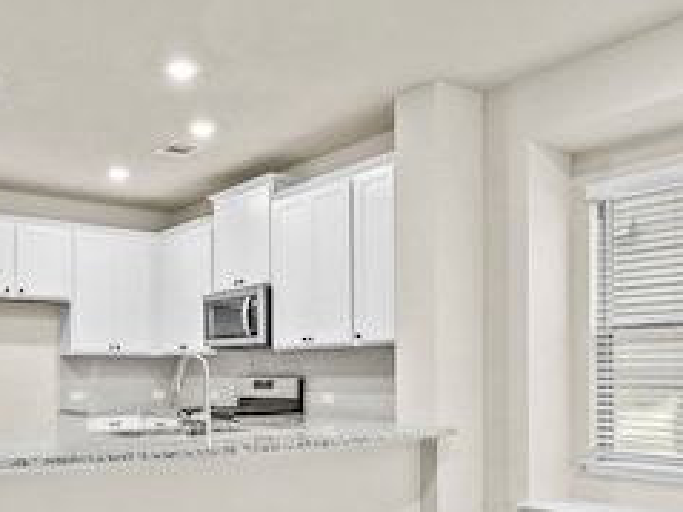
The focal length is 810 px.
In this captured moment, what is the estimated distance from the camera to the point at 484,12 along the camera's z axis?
3.64 m

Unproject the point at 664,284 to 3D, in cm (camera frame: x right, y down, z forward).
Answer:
(154, 17, 419)

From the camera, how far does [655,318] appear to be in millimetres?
4191

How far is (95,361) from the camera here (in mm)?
6679

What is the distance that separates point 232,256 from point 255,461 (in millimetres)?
2449

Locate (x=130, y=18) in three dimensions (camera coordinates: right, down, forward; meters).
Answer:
(-0.91, -0.97, 3.51)

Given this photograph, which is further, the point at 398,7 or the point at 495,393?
the point at 495,393

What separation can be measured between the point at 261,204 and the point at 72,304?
6.15 feet

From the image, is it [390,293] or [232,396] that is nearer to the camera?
[390,293]

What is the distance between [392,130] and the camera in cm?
514

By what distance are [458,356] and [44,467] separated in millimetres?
2316

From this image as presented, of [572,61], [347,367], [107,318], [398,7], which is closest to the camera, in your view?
[398,7]

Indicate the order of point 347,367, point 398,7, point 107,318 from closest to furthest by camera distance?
point 398,7, point 347,367, point 107,318

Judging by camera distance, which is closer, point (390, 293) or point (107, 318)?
point (390, 293)

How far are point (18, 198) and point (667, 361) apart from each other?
4.79 metres

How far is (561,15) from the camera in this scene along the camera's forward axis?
370 centimetres

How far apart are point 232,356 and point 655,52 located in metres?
3.85

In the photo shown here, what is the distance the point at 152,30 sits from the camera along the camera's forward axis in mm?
3633

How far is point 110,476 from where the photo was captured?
3.02 meters

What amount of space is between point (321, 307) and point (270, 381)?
104 centimetres

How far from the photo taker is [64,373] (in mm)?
6486

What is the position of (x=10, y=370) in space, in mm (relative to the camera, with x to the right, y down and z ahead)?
(-2660, 914, 6167)

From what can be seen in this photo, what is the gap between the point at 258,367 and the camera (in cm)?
621
